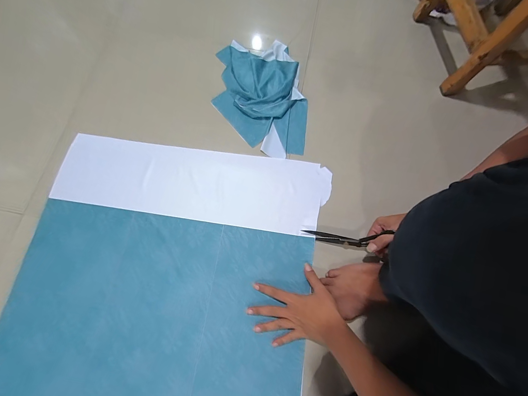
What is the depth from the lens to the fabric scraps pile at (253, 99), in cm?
66.1
